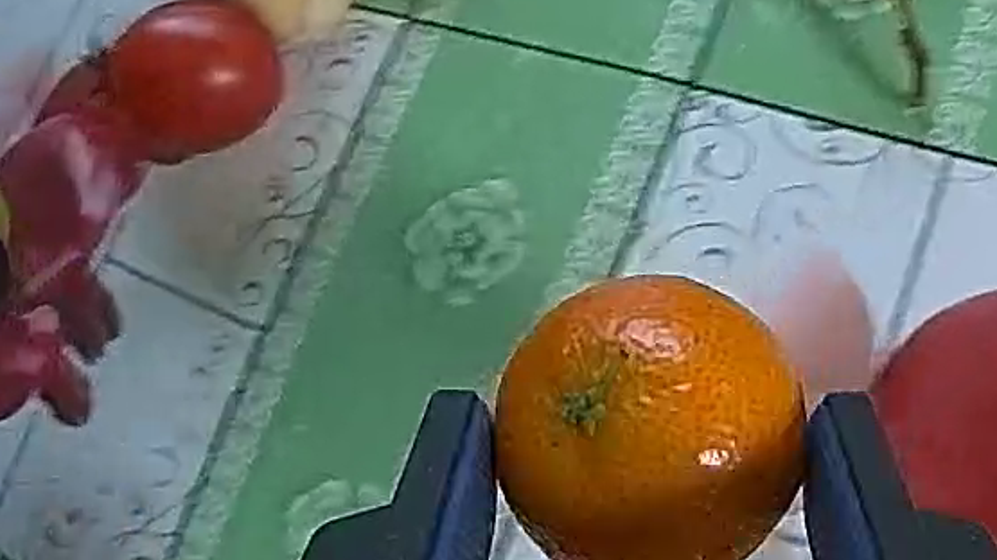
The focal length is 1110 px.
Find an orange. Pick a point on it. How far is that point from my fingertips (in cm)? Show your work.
Where the fingertips would meet: pixel (637, 449), depth ≈ 12.9 cm
Orange: pixel (652, 435), depth ≈ 10.9 cm
Forward = object depth − fingertip depth = 10.9 − 12.9 = -2.0 cm
Right of the fingertips ≈ 0.1 cm
Down from the fingertips ≈ -0.7 cm
Straight-line distance = √(forward² + right² + down²) = √((-2.0)² + 0.1² + (-0.7)²) = 2.1 cm
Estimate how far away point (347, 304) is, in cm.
19.9
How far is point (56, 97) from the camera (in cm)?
24.0
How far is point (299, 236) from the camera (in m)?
0.21
